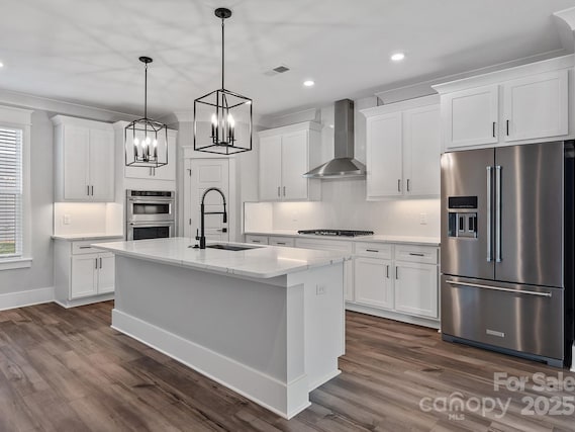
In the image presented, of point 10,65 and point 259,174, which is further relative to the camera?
point 259,174

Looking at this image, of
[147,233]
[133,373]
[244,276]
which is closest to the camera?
[244,276]

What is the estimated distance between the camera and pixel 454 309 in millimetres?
3605

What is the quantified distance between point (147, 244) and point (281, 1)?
2357 mm

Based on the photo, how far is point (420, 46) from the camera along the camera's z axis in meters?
3.50

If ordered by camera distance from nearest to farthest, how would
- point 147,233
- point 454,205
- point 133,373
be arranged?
1. point 133,373
2. point 454,205
3. point 147,233

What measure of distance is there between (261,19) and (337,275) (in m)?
2.07

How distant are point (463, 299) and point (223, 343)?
7.31ft

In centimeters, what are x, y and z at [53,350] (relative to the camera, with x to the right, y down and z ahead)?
(-210, 121, 333)

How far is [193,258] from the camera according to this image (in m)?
2.64

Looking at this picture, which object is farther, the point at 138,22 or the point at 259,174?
the point at 259,174

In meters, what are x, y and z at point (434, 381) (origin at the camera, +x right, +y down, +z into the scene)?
(1.07, 1.21, 2.80)

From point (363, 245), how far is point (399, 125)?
4.79 ft

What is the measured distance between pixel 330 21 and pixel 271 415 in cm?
289

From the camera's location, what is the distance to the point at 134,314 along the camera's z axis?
372cm

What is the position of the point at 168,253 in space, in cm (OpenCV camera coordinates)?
(-92, 29, 289)

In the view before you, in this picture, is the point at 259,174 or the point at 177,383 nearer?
the point at 177,383

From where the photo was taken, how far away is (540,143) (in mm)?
3161

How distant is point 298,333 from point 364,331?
173cm

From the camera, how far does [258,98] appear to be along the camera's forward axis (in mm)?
5119

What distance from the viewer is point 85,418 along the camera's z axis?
2264 mm

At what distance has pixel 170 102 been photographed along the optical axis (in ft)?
17.0

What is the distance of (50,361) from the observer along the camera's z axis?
309cm
